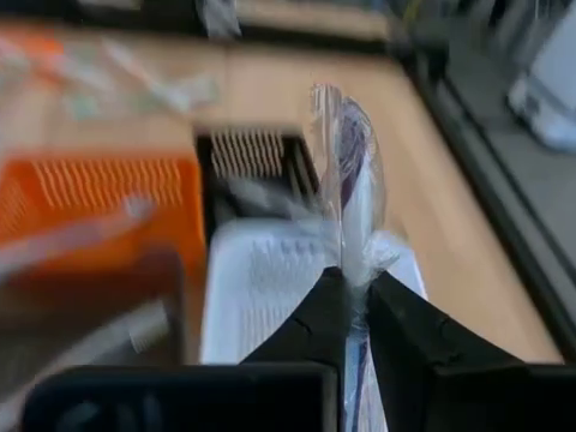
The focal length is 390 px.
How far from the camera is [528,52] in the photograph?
2531mm

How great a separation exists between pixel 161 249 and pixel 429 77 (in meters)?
0.575

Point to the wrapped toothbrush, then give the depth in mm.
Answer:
(348, 255), 94 mm

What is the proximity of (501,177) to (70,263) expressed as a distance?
204.8 cm

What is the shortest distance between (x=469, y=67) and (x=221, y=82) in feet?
8.680

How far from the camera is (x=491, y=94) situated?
2.440 meters

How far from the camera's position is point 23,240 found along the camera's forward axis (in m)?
0.323

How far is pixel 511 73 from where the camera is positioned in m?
2.615

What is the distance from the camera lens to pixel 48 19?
21.94 inches

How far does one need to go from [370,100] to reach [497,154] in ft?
5.786

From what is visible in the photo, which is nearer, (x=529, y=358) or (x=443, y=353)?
(x=443, y=353)

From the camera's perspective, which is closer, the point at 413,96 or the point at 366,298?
the point at 366,298

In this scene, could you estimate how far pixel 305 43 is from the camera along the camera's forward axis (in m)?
0.631

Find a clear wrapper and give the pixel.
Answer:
(342, 156)

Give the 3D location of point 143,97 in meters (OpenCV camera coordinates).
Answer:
(-0.179, -0.147, 0.496)

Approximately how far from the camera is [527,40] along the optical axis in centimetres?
253.4

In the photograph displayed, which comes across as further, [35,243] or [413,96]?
[413,96]

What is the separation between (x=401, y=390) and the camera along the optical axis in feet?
0.228

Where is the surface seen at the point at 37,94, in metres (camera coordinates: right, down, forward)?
(-0.290, -0.142, 0.469)
